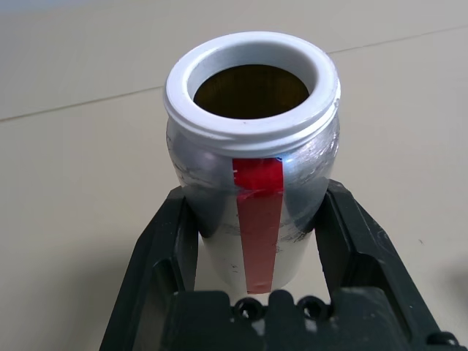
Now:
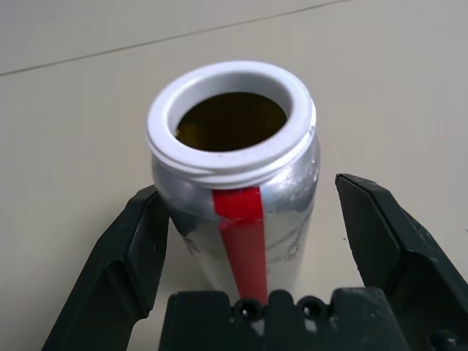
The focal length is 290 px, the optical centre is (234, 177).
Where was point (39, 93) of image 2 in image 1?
[15, 135]
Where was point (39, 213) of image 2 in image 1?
[32, 259]
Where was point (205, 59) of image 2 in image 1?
hidden
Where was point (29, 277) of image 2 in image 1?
[28, 329]
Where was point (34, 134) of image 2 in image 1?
[14, 178]
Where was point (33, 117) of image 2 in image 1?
[11, 160]
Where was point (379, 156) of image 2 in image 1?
[354, 184]
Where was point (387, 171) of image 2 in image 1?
[363, 197]
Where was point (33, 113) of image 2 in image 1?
[11, 156]
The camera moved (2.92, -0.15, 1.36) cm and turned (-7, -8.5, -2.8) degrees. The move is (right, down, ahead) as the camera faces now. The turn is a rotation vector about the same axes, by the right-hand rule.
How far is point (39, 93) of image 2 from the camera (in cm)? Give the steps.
In image 1: (15, 135)
Lens distortion: small
With the camera's turn undone = (15, 135) rotated by (7, 8.5, 2.8) degrees = (74, 95)
Shift in x = 74 − 39 = 35 px
Pixels from centre = 74 − 234 = -160 px
Depth = (focal length × move right − pixels from centre × move ahead) / shift = (290 × 2.92 − (-160) × 1.36) / 35 = (846.8 − (-217.6)) / 35 = 1064.4 / 35 = 30.4 cm
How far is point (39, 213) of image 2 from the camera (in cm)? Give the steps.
In image 1: (32, 259)
Lens distortion: small
With the camera's turn undone = (32, 259) rotated by (7, 8.5, 2.8) degrees = (92, 209)
Shift in x = 92 − 39 = 53 px
Pixels from centre = 92 − 234 = -142 px
Depth = (focal length × move right − pixels from centre × move ahead) / shift = (290 × 2.92 − (-142) × 1.36) / 53 = (846.8 − (-193.12)) / 53 = 1039.92 / 53 = 19.6 cm
